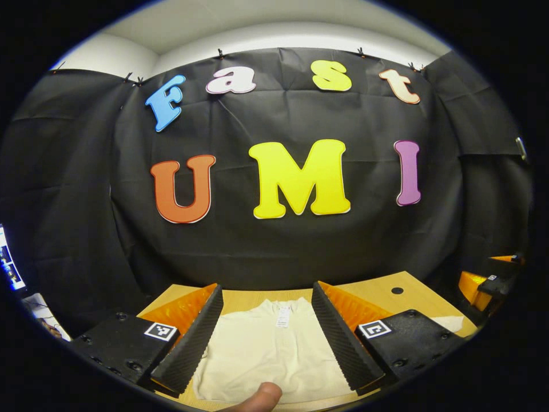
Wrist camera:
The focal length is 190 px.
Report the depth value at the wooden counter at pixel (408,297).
0.439 m

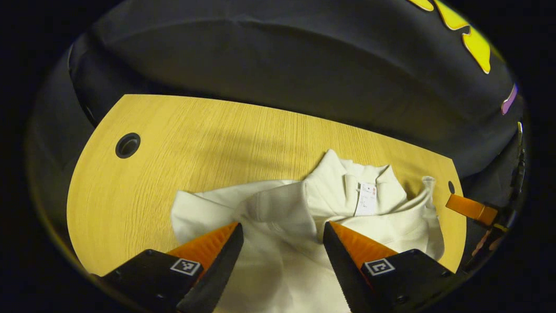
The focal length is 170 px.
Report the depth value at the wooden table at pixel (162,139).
0.192 m

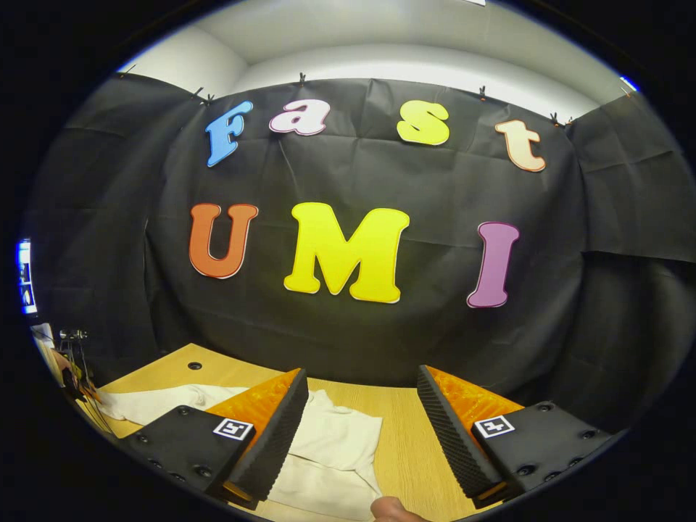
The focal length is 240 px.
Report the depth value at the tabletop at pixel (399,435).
0.437 m

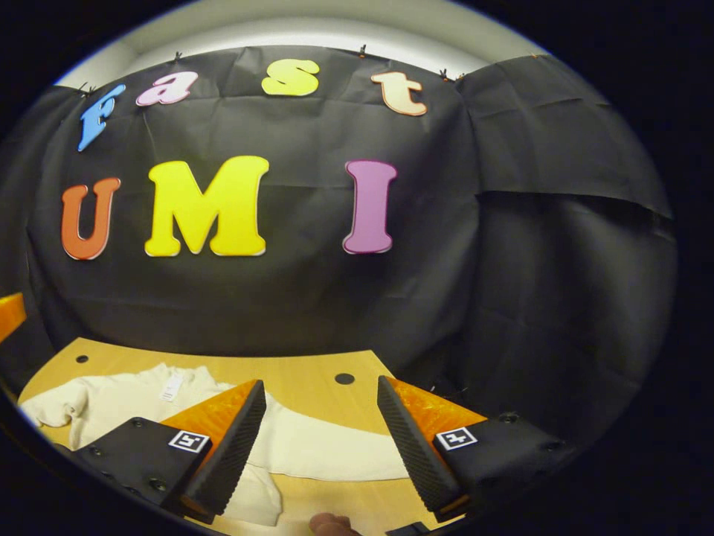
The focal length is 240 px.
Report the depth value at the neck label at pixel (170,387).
0.402 m

